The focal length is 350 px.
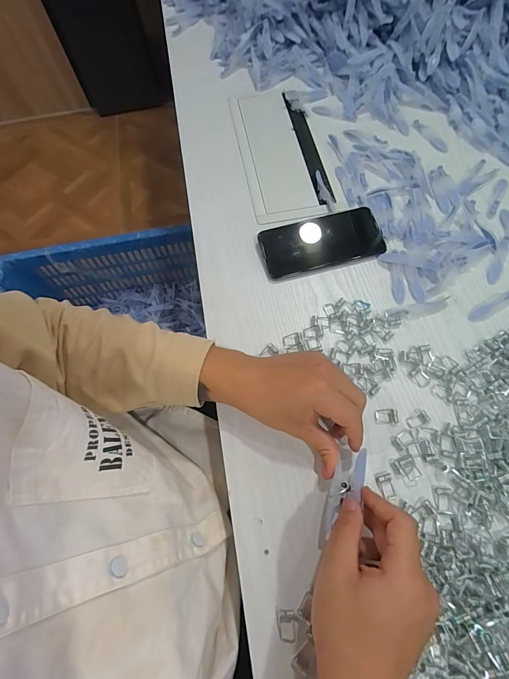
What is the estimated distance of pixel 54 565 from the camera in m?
0.259

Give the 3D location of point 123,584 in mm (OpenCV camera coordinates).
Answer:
(-105, 195, 280)

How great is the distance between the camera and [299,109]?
607 millimetres

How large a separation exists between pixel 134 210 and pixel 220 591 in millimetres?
1515

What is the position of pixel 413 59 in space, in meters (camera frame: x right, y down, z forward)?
(0.278, -0.489, 0.615)

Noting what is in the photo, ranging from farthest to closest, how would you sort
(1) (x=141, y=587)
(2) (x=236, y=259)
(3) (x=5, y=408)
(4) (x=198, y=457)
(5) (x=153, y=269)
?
(5) (x=153, y=269) > (2) (x=236, y=259) > (4) (x=198, y=457) > (1) (x=141, y=587) > (3) (x=5, y=408)

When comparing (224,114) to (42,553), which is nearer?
(42,553)

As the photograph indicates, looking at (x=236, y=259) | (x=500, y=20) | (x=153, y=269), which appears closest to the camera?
(x=236, y=259)

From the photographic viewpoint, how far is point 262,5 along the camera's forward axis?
0.644 meters

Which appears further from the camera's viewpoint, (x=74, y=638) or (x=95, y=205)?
(x=95, y=205)

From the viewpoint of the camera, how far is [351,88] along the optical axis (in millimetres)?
619

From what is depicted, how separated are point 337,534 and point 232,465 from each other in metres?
0.124

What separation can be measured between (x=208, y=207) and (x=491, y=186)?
0.416m

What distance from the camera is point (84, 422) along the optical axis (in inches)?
11.75

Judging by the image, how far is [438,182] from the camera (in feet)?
1.708

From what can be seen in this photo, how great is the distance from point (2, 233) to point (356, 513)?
6.147 ft

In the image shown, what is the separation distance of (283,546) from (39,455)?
23.0cm

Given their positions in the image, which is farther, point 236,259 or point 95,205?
point 95,205

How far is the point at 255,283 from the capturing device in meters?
0.467

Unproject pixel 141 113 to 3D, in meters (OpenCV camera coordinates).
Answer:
(-0.608, -1.210, 1.884)

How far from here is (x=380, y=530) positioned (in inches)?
11.77

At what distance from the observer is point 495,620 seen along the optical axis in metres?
0.295

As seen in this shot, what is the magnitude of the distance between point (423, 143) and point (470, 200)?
0.132 metres
